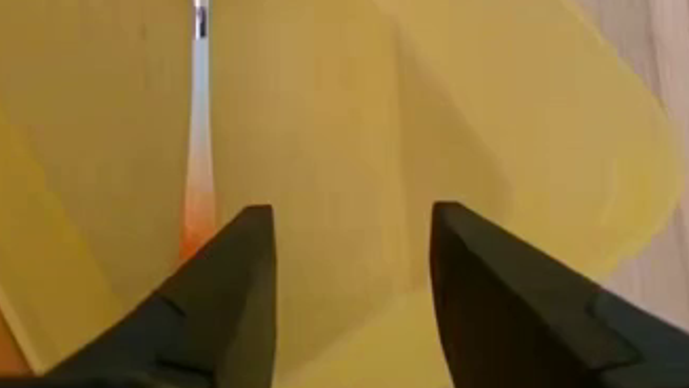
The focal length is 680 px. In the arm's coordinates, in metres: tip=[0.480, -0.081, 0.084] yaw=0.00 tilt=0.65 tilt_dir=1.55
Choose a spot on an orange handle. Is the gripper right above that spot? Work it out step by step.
Orange handle: pixel (199, 201)
Going straight down, the gripper lands at: (309, 291)
Error right in the picture: about -0.031 m
Error up in the picture: about 0.024 m
Picture right, in the arm's axes = (cos(yaw), sin(yaw)) = (cos(0.00), sin(0.00)) = (1.000, 0.000)
Picture up, in the arm's axes = (-sin(yaw), cos(yaw)) = (0.000, 1.000)
Move = error right * picture right + error up * picture up = -0.031 * (1.000, 0.000) + 0.024 * (0.000, 1.000) = (-0.031, 0.024) m
Target = tip + move = (0.480, -0.081) + (-0.031, 0.024) = (0.449, -0.057) m
Distance to move = sqrt((-0.031)^2 + 0.024^2) = 0.039 m
Lined up (within 0.02 m)? 0.039 >= 0.02, so no
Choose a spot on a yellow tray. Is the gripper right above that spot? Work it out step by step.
Yellow tray: pixel (532, 70)
Going straight down, the gripper lands at: (309, 291)
Error right in the picture: about 0.068 m
Error up in the picture: about 0.065 m
Picture right, in the arm's axes = (cos(yaw), sin(yaw)) = (cos(0.00), sin(0.00)) = (1.000, 0.000)
Picture up, in the arm's axes = (-sin(yaw), cos(yaw)) = (0.000, 1.000)
Move = error right * picture right + error up * picture up = 0.068 * (1.000, 0.000) + 0.065 * (0.000, 1.000) = (0.068, 0.065) m
Target = tip + move = (0.480, -0.081) + (0.068, 0.065) = (0.548, -0.016) m
Distance to move = sqrt(0.068^2 + 0.065^2) = 0.094 m
Lined up (within 0.02 m)? 0.094 >= 0.02, so no
